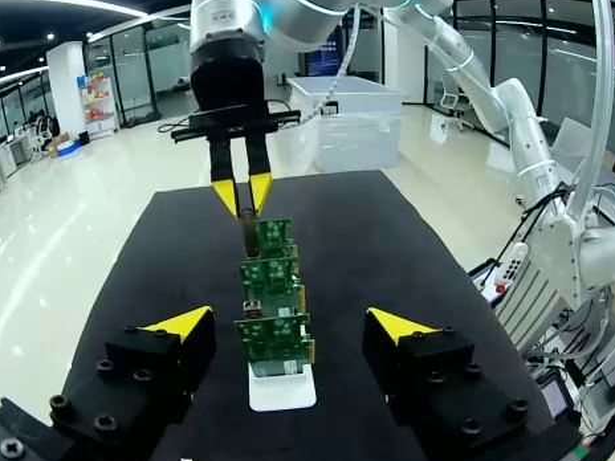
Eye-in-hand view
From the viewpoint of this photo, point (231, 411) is 28.3 cm away.
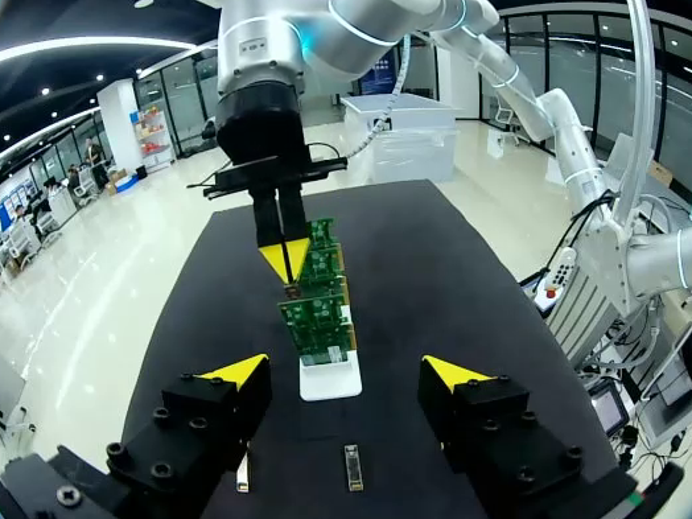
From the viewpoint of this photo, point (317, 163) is 24.2 cm away.
